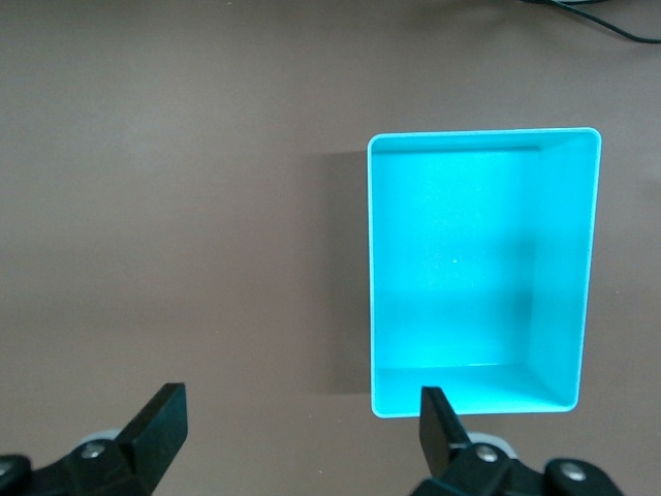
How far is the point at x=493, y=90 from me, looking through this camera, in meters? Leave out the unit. 0.499
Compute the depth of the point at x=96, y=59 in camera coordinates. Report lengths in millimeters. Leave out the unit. 496
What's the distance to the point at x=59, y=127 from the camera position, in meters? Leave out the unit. 0.510
